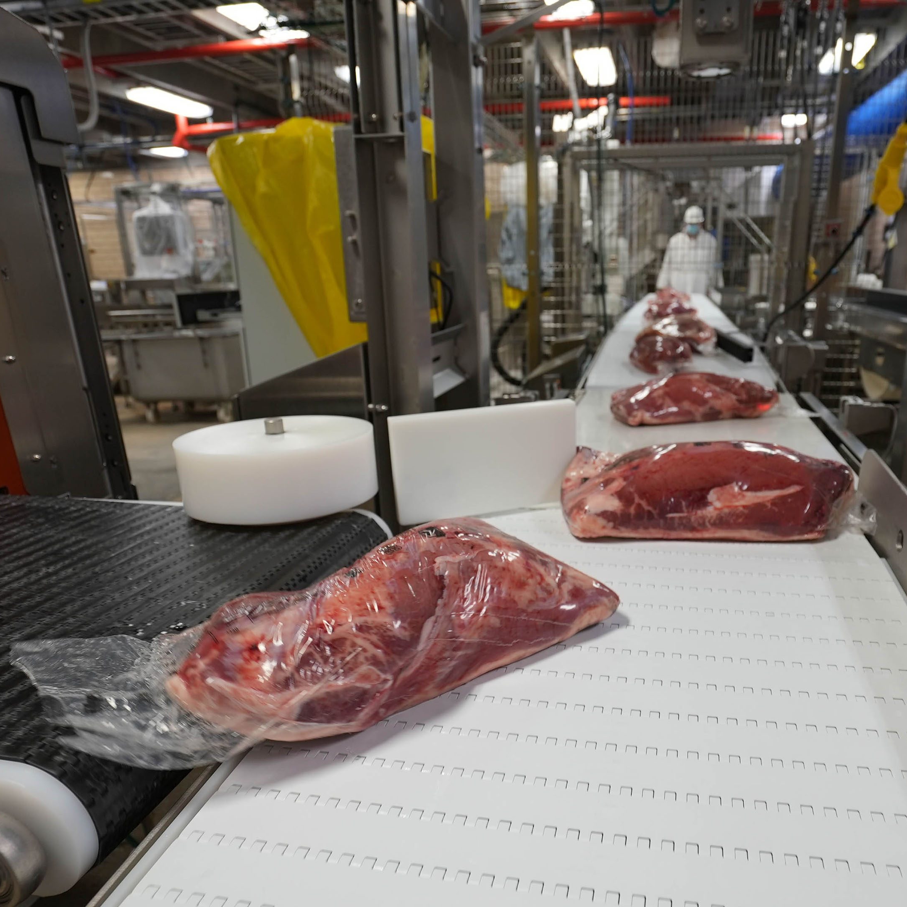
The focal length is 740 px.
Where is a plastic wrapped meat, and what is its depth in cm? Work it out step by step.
Position in the image: (315, 651)
Endpoints: (45, 714), (591, 578)
Size in the image = √((591 - 45)² + (714 - 578)²) = 563 px
Real size ≈ 50.8 cm
Depth = focal length × real size / size in the image = 740 × 50.8 / 563 = 66.8 cm
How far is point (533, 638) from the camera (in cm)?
75.1
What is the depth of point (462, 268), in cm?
137.9
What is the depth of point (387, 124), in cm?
109.8
